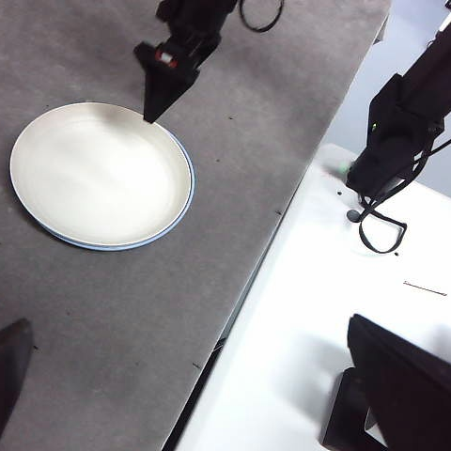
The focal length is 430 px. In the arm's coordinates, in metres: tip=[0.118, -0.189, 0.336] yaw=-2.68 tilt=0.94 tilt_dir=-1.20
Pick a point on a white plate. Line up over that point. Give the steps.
White plate: at (102, 176)
Spot straight below the gripper: (154, 448)
Gap right in the image ≈ -0.076 m
Gap up in the image ≈ 0.291 m
Image right, in the arm's axes = (cos(yaw), sin(yaw)) = (cos(-2.68), sin(-2.68)) = (-0.895, -0.445)
Image up, in the arm's axes = (-sin(yaw), cos(yaw)) = (0.445, -0.895)
Move = gap right × image right + gap up × image up = -0.076 × (-0.895, -0.445) + 0.291 × (0.445, -0.895) = (0.198, -0.227) m
Target = tip + move = (0.118, -0.189) + (0.198, -0.227) = (0.316, -0.416) m
Distance to move = √(0.198² + (-0.227)²) = 0.301 m
Lined up to begin with (within 0.02 m)? 0.301 ≥ 0.02, so no
